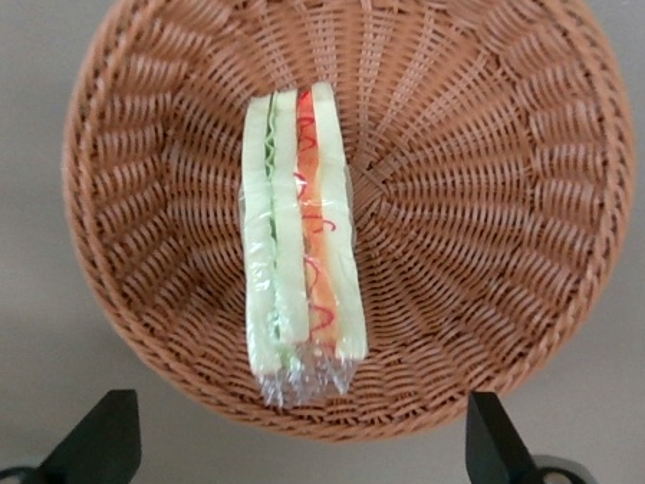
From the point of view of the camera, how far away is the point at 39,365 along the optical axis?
0.391 meters

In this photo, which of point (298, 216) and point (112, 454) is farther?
point (298, 216)

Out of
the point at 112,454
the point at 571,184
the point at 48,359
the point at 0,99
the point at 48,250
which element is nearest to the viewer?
the point at 112,454

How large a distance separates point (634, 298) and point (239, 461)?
0.972 ft

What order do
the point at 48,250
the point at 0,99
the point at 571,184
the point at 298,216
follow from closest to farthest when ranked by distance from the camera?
the point at 298,216
the point at 571,184
the point at 0,99
the point at 48,250

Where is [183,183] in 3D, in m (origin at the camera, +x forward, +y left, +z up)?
(0.331, 0.082, 0.035)

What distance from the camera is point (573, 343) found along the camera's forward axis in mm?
368

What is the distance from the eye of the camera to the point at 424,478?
1.349ft

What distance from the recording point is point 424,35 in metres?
0.299

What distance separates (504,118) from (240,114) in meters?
0.151

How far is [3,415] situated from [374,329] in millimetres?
270

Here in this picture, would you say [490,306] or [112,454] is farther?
[490,306]

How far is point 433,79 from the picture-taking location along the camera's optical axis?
1.006ft

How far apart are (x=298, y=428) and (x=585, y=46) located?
0.258m

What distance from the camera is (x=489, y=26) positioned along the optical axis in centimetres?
28.7

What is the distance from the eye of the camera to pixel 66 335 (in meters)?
0.382

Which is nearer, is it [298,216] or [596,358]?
[298,216]

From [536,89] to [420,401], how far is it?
19.3 cm

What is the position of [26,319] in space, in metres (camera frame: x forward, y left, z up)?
(0.379, 0.196, -0.051)

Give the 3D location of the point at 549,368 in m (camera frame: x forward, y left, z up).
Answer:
(0.375, -0.155, -0.086)

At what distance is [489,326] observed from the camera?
13.37 inches

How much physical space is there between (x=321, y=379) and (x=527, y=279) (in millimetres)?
159

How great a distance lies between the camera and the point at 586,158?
0.951 ft
